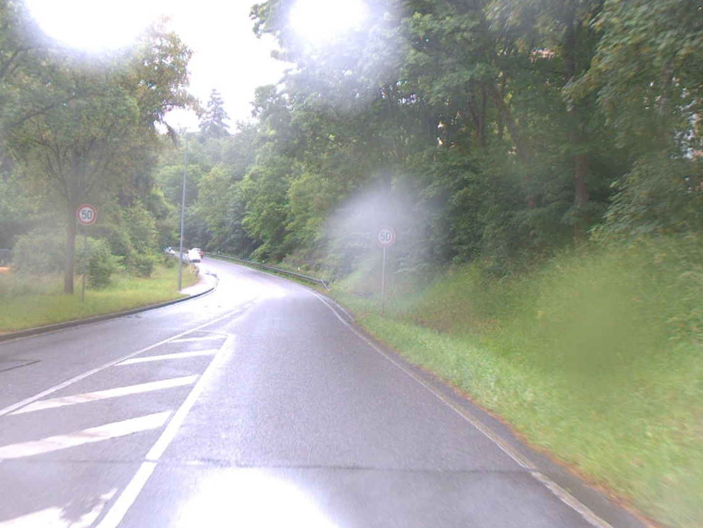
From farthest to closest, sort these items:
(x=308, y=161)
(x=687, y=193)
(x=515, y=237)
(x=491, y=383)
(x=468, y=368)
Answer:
(x=308, y=161)
(x=515, y=237)
(x=687, y=193)
(x=468, y=368)
(x=491, y=383)

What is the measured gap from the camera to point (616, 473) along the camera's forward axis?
734 cm

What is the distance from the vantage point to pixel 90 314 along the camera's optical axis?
89.5 feet

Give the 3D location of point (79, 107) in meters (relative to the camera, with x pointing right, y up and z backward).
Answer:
(-7.29, 4.01, -26.79)

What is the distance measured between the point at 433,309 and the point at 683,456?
27708mm

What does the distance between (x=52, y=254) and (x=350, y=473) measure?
1588 inches

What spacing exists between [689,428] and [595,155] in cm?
2081

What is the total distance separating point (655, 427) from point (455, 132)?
44.6 meters

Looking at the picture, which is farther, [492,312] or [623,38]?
[492,312]

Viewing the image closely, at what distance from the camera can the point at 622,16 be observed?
49.3ft

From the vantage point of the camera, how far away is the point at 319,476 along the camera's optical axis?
24.3 ft

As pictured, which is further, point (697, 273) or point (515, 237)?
point (515, 237)

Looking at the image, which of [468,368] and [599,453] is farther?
[468,368]

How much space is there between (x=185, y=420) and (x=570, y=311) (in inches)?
496

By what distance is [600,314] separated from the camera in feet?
61.8

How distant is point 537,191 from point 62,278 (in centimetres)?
1844

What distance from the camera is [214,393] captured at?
12.1 metres

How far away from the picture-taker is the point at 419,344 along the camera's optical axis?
1915cm

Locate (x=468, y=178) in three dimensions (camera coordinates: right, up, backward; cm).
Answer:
(481, 337, -4190)

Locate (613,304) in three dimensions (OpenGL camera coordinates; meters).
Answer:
(4.85, -0.71, -18.91)

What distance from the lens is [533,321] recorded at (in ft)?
76.2

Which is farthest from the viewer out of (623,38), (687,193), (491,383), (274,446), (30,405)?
(687,193)

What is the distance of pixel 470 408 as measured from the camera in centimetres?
1141
